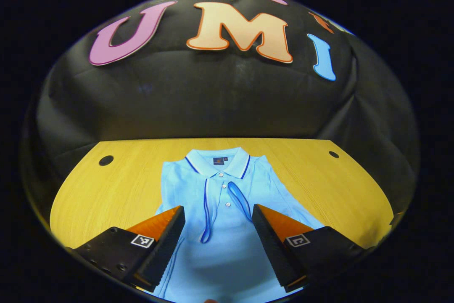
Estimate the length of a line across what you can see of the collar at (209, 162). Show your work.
Physical span: about 13.9 cm
Edge pixels: (188, 162), (248, 162)
Apparent span = 248 - 188 = 60 px
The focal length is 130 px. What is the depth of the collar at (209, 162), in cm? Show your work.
Distance = focal length * physical span / apparent span = 130 * 13.9 / 60 = 30.1 cm
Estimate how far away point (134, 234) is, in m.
0.07
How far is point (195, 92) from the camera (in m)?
0.34
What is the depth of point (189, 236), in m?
0.16
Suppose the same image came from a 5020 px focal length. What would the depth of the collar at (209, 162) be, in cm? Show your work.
Distance = focal length * physical span / apparent span = 5020 * 13.9 / 60 = 1163.0 cm
